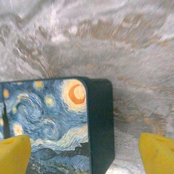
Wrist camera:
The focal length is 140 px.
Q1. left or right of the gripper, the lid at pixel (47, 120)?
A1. Left.

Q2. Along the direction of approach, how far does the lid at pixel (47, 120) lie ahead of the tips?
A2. ~2.5 inches.

